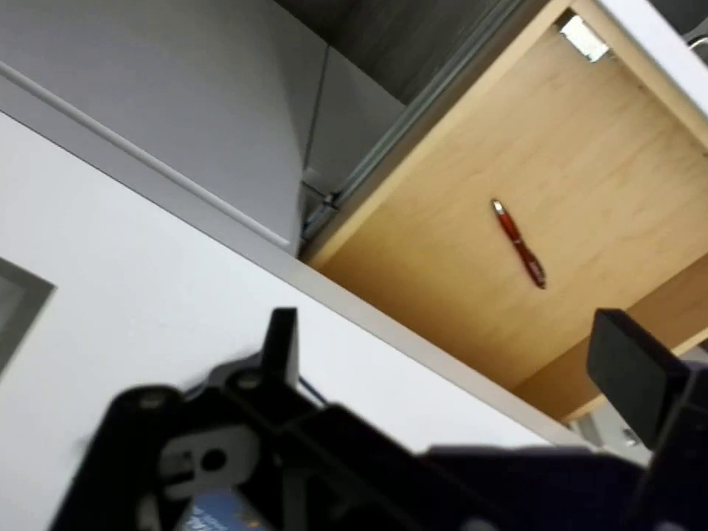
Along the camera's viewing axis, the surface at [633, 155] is 54.3 centimetres out.
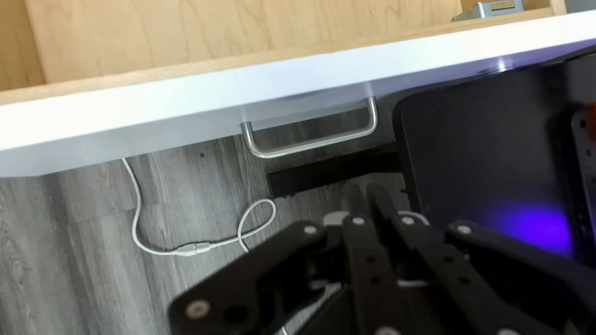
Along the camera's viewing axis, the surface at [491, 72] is 28.6 centimetres out.
